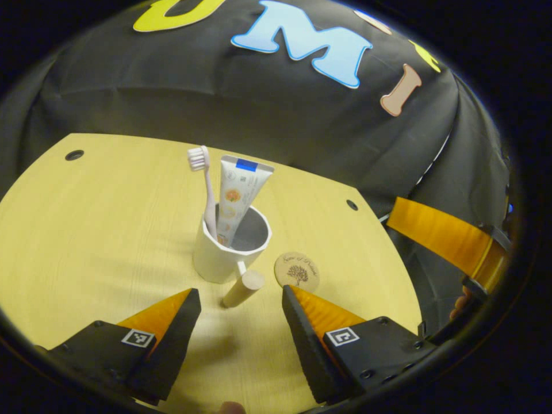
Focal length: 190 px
depth to the round tan coaster seen at (297,271) - 32.0 centimeters
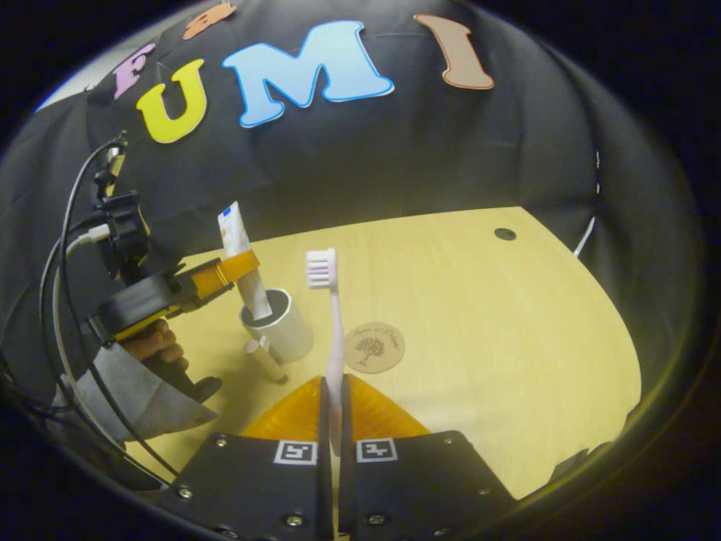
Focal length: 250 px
depth to the toothbrush seen at (337,353) - 14.6 centimeters
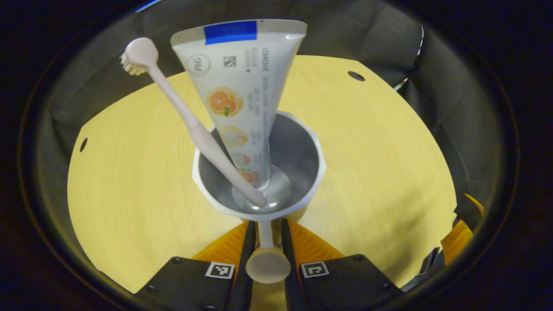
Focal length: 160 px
depth to pixel (372,138) - 24.3 centimeters
